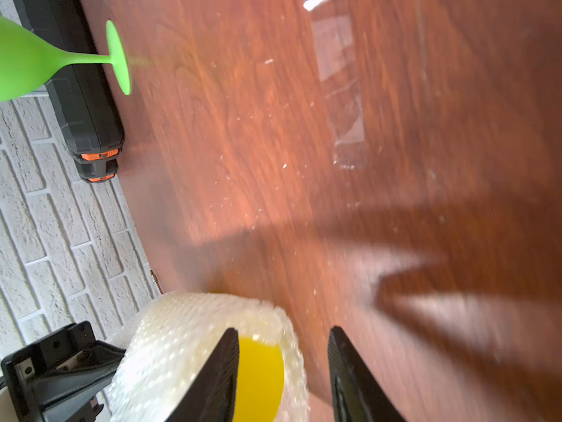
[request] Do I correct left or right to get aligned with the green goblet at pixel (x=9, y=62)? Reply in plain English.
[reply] Left, as far as I can tell.
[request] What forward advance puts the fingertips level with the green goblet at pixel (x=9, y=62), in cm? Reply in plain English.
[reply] It's 19.3 cm.
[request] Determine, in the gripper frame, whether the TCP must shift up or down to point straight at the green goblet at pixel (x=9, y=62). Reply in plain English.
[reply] Go up.
